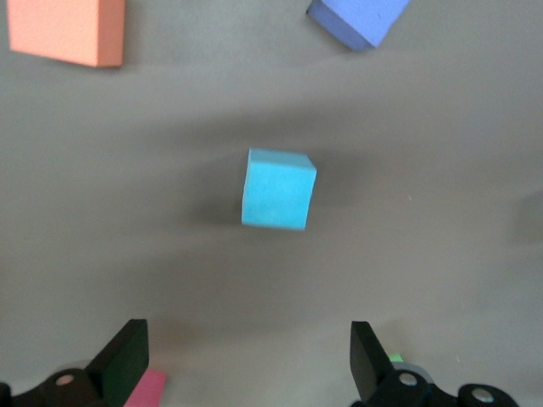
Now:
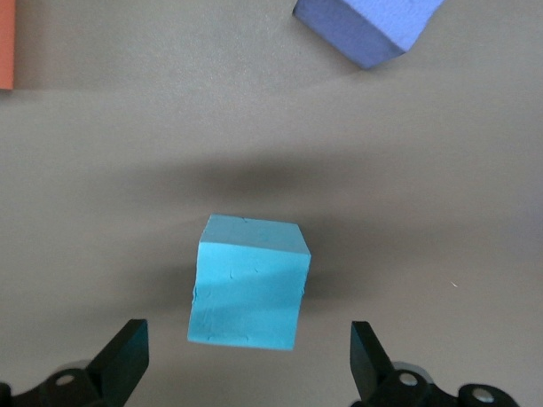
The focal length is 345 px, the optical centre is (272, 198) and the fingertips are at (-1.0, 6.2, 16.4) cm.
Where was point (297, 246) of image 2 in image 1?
[307, 165]
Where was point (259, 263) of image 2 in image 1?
[285, 175]
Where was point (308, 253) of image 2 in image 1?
[314, 169]
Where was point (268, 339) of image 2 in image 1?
[290, 222]
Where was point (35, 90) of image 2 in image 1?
[136, 65]
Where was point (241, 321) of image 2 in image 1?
[274, 211]
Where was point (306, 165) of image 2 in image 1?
[313, 115]
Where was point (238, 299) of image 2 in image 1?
[272, 197]
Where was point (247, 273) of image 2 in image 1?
[278, 182]
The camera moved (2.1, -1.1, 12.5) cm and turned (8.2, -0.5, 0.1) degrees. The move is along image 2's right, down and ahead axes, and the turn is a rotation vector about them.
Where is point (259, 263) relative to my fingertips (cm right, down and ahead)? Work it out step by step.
Same point in image 1: (285, 175)
Lens distortion: small
With the camera's turn undone = (285, 175) rotated by (-8.2, 0.5, -0.1) degrees = (288, 224)
Shift in y = 224 − 263 = -39 px
Pixels from centre = 224 − 198 = 26 px
Depth = (focal length × move down − pixels from centre × move ahead) / shift = (345 × (-1.1) − 26 × 12.5) / (-39) = (-379.5 − 325) / (-39) = -704.5 / (-39) = 18.1 cm
Right of the camera = (x − centre x) × depth / focal length = (259 − 272) × 18.1 / 345 = -0.7 cm
Down from the camera = (y − centre y) × depth / focal length = (263 − 198) × 18.1 / 345 = 3.4 cm
From the fingertips = (right, down, depth) − fingertips = (-0.7, 3.4, 18.1) − (-1.0, 6.2, 16.4) = (0.3, -2.8, 1.7) cm
Would the fingertips close on that exact spot? no
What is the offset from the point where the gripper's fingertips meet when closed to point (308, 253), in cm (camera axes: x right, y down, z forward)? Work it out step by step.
Same point in image 1: (314, 169)
Lens distortion: small
With the camera's turn undone = (314, 169) rotated by (-8.2, 0.5, -0.1) degrees = (317, 218)
Shift in y = 218 − 253 = -35 px
Pixels from centre = 218 − 198 = 20 px
Depth = (focal length × move down − pixels from centre × move ahead) / shift = (345 × (-1.1) − 20 × 12.5) / (-35) = (-379.5 − 250) / (-35) = -629.5 / (-35) = 18.0 cm
Right of the camera = (x − centre x) × depth / focal length = (308 − 272) × 18.0 / 345 = 1.9 cm
Down from the camera = (y − centre y) × depth / focal length = (253 − 198) × 18.0 / 345 = 2.9 cm
From the fingertips = (right, down, depth) − fingertips = (1.9, 2.9, 18.0) − (-1.0, 6.2, 16.4) = (2.9, -3.3, 1.6) cm
Would the fingertips close on that exact spot? no
